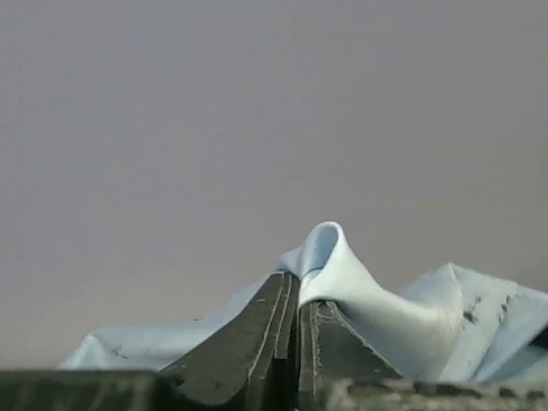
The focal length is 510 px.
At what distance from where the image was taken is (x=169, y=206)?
66.4 centimetres

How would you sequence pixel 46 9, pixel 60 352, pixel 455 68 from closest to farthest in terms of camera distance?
pixel 46 9 → pixel 455 68 → pixel 60 352

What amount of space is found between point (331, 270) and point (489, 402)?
0.092m

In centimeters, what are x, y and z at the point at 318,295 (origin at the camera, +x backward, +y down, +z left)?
(-12.1, 2.1, -1.0)

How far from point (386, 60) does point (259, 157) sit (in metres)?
0.193

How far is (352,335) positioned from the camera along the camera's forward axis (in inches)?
3.78

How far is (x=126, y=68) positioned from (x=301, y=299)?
0.492 meters

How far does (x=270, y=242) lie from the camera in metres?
0.735

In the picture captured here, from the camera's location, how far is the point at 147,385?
0.116ft

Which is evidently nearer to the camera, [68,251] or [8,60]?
[8,60]

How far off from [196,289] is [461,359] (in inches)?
19.02

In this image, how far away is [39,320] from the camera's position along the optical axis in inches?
28.56

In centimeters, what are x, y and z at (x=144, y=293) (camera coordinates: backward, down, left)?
(-73.7, 12.5, 18.2)

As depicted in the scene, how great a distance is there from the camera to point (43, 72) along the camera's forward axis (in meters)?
0.544

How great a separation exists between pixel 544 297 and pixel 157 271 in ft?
1.695

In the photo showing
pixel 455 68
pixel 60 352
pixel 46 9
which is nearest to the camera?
pixel 46 9

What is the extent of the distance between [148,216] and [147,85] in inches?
6.77

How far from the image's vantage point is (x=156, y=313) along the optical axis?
76.5 centimetres

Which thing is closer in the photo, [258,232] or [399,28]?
[399,28]

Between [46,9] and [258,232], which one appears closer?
[46,9]

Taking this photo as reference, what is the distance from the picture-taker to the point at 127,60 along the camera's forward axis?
1.816 ft

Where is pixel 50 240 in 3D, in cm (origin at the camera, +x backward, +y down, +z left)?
(-65.6, 4.3, 27.5)

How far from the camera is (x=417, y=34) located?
1.974 ft
